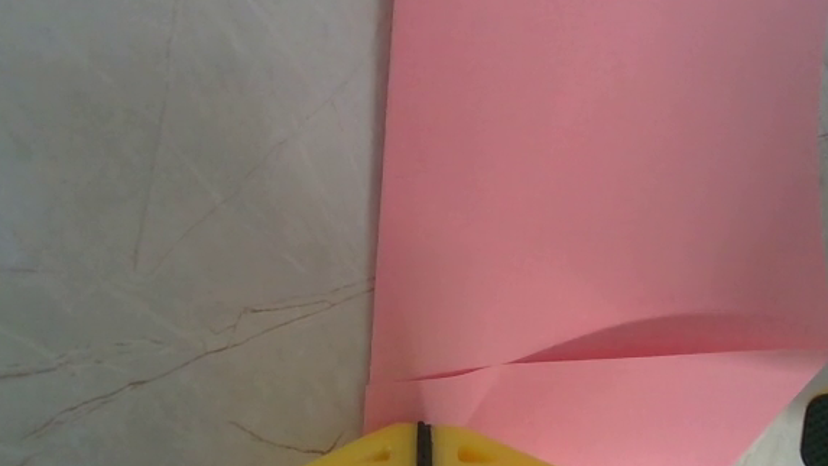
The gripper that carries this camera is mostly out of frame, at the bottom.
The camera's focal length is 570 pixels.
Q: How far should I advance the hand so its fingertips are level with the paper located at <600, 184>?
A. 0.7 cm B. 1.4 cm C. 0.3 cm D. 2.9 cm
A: D
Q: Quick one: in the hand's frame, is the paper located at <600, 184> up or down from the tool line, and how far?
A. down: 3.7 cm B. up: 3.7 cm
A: B
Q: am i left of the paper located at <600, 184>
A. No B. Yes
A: B
